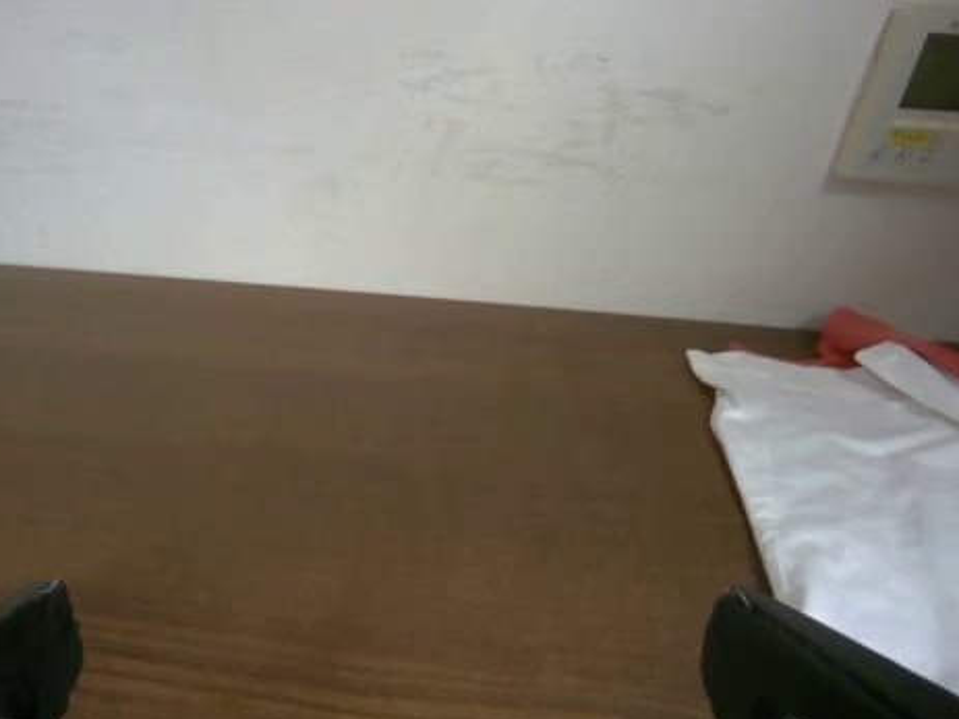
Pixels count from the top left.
What forward distance along the approach axis separates the fingertips from the white garment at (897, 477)?
A. 51.5 centimeters
B. 27.3 centimeters
B
Left or right of the claw is the white garment?
A. right
B. left
A
